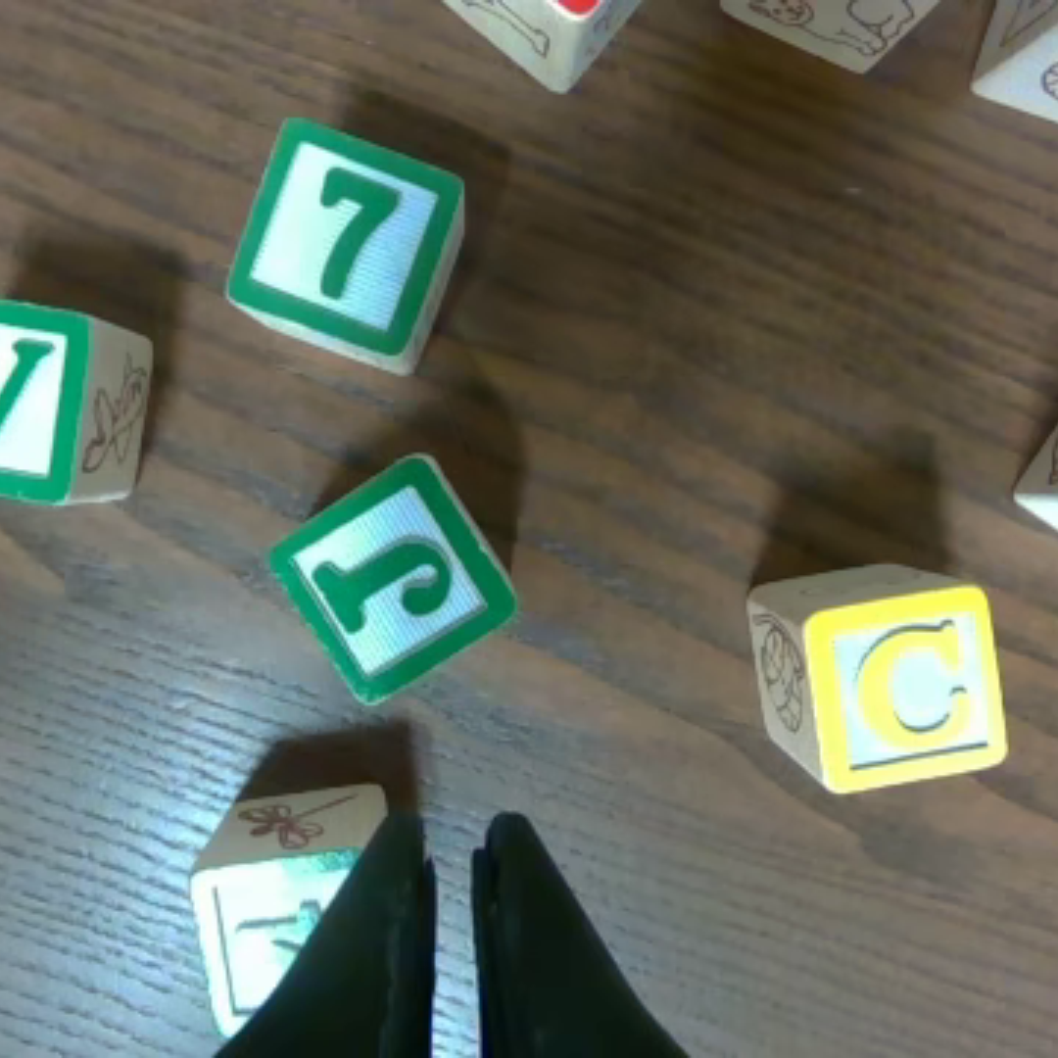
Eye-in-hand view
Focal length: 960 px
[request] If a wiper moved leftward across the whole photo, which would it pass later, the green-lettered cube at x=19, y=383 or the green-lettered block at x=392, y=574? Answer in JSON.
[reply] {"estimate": "the green-lettered cube"}
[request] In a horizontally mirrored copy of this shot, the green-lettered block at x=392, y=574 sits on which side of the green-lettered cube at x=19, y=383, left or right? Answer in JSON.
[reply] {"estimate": "left"}
